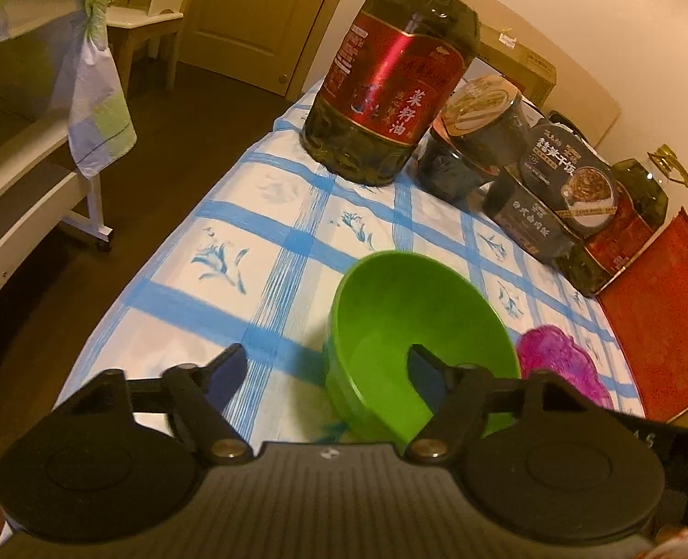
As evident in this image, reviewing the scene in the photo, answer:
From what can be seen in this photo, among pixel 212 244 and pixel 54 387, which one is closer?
pixel 212 244

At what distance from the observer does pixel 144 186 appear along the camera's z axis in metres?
0.90

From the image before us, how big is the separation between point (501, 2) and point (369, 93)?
1.47 m

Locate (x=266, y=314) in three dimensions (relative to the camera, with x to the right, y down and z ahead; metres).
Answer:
(-0.059, 0.027, 0.256)

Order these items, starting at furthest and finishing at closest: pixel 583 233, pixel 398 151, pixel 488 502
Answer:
pixel 583 233 > pixel 398 151 > pixel 488 502

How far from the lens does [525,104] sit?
79.2 cm

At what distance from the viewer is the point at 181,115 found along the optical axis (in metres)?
1.19

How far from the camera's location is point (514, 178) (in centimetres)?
49.8

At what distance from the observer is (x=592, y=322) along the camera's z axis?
511 mm

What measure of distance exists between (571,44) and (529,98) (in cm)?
53.3

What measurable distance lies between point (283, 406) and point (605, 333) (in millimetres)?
631

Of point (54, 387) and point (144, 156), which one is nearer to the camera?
point (54, 387)

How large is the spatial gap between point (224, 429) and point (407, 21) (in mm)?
400

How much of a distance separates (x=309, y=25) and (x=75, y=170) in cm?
138.6

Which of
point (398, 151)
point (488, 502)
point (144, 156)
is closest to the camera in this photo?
point (488, 502)

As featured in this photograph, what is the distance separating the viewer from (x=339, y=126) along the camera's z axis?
39.5cm

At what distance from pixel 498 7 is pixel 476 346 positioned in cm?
167.1

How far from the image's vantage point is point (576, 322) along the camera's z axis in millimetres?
480

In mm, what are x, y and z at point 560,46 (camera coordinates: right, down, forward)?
(1121, -1157, 1167)

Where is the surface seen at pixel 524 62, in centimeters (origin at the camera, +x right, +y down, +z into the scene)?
(77.7, -89.7, 108.0)

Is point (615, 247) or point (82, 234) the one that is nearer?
point (615, 247)

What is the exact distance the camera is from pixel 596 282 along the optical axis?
54.8 cm

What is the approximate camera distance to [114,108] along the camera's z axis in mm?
468
